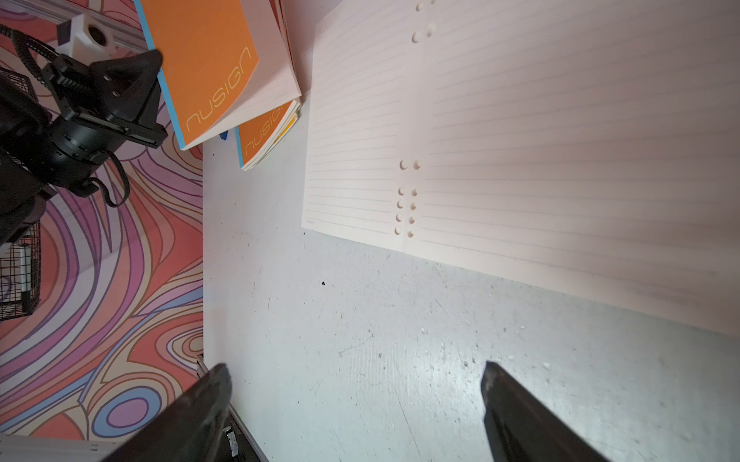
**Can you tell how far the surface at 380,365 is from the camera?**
About 22.2 cm.

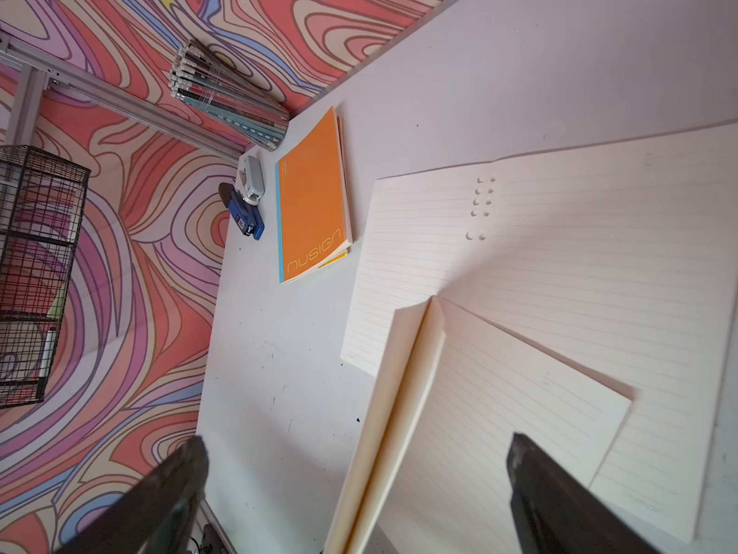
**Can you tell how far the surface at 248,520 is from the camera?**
About 47.8 cm.

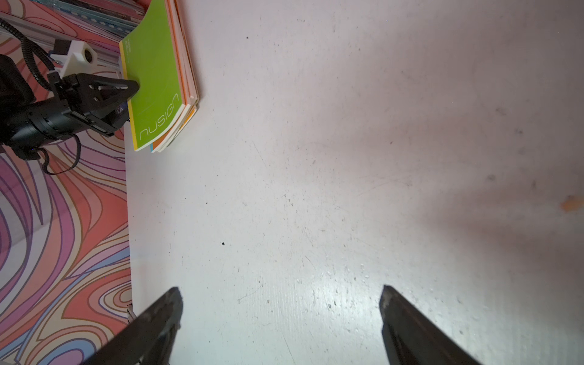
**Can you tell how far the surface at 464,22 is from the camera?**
About 11.0 cm.

